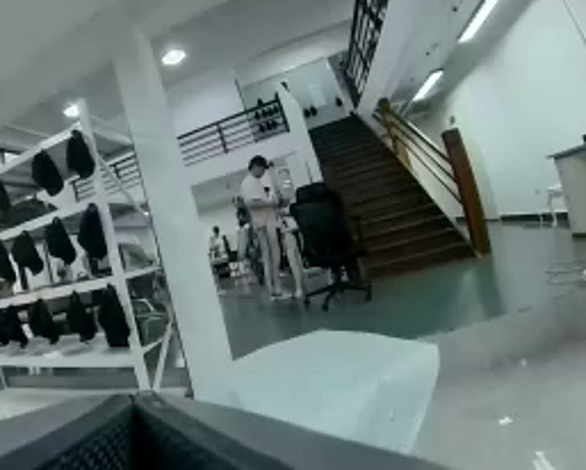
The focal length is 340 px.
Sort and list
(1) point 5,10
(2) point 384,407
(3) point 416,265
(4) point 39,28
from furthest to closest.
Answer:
(3) point 416,265 → (4) point 39,28 → (1) point 5,10 → (2) point 384,407

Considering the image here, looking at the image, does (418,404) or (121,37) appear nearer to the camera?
(418,404)

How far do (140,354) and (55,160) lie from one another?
3.845 feet

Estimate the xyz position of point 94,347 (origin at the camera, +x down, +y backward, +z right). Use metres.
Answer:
(0.675, -1.696, -1.076)

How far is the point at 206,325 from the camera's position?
79.66 inches

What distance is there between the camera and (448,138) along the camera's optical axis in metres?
3.749

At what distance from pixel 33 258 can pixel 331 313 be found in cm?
235.7

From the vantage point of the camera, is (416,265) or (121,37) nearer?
(121,37)

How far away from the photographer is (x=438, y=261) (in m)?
3.908

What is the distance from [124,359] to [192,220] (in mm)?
918

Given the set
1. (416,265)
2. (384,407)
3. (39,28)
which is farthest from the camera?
(416,265)

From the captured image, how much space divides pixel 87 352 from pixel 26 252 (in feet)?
2.256

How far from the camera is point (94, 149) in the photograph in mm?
1511

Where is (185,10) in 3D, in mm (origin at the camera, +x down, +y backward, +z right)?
(-1530, -2038, -599)

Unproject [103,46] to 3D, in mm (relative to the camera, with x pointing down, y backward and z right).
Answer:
(-1352, -1972, -1201)

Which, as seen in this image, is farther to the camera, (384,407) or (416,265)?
(416,265)

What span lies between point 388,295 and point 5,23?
3.683m

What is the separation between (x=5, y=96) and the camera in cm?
205.6

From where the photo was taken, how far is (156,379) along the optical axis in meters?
1.663

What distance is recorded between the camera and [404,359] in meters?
0.949

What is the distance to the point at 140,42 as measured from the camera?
78.40 inches

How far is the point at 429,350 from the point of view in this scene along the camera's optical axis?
98.1cm

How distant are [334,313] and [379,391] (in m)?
2.201
